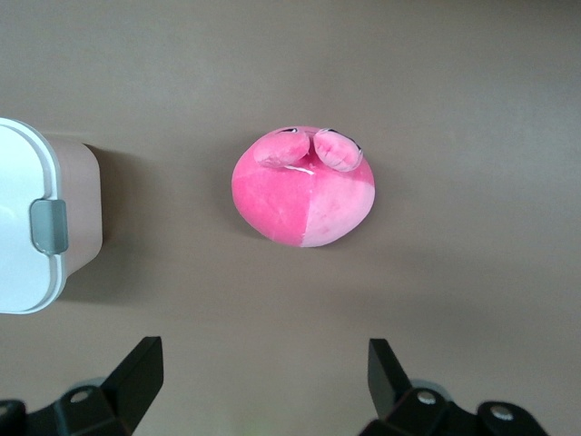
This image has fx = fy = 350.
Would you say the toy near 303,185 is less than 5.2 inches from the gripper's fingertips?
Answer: No.
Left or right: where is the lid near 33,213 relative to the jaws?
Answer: left
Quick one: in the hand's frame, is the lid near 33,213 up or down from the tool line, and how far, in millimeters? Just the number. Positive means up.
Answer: 43
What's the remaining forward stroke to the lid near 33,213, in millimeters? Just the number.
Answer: 209
